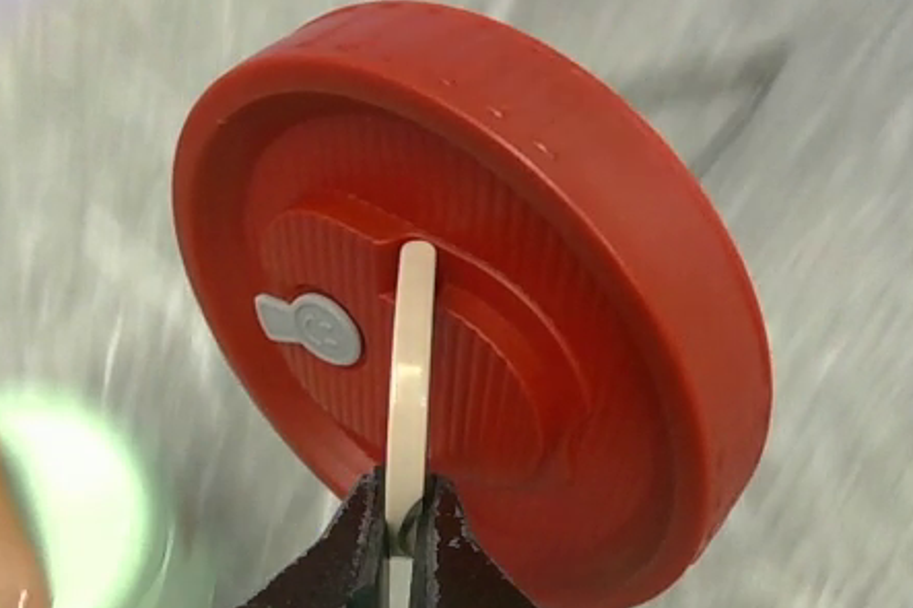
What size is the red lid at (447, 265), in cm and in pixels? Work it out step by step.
Physical size ~ 10.1 cm
Edges: (245, 63), (714, 532)
Apparent size = sqrt((714 - 245)**2 + (532 - 63)**2) = 663 px
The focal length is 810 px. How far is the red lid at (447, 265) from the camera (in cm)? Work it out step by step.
Depth = focal length * physical size / apparent size = 810 * 10.1 / 663 = 12.3 cm
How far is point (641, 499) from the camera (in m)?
0.14
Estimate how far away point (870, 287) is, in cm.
56.1
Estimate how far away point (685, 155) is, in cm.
57.7
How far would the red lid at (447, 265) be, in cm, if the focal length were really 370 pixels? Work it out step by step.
Depth = focal length * physical size / apparent size = 370 * 10.1 / 663 = 5.6 cm
